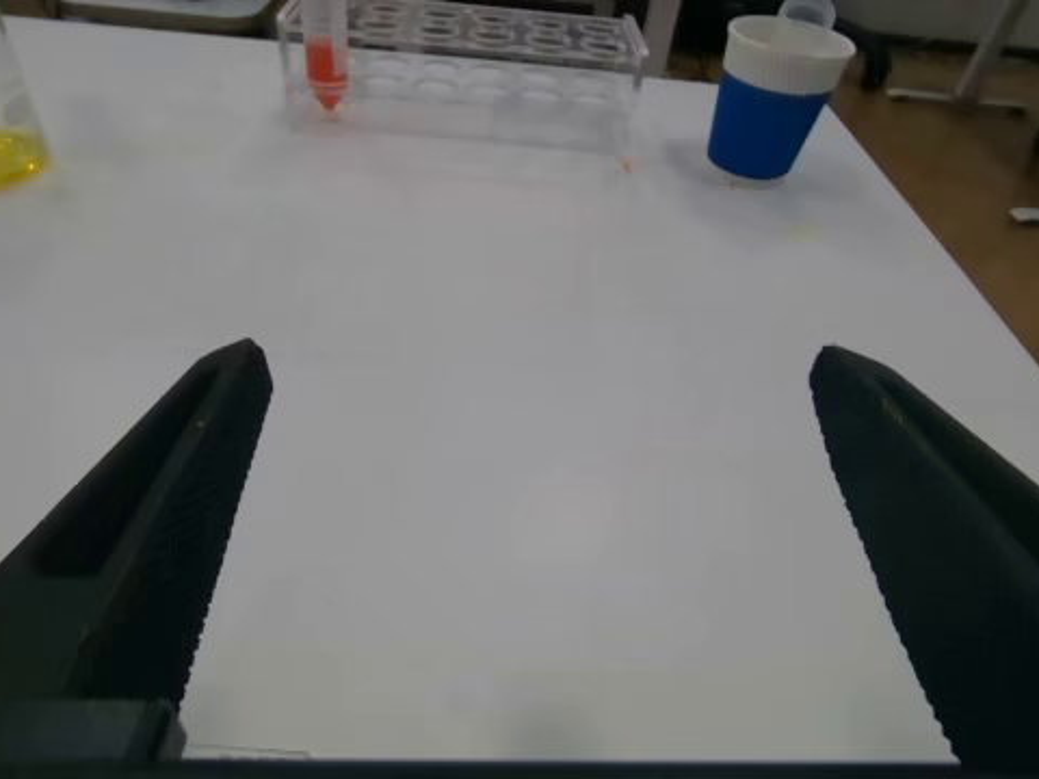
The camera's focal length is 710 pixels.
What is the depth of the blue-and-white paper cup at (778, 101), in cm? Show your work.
Real size ≈ 6.5 cm
Opposite edges: (719, 87), (820, 112)
Size in pixels = sqrt((820 - 719)^2 + (112 - 87)^2) = 104 px
Depth = focal length * real size / size in pixels = 710 * 6.5 / 104 = 44.4 cm
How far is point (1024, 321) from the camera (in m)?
1.682
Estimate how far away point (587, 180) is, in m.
0.478
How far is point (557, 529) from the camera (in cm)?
27.4
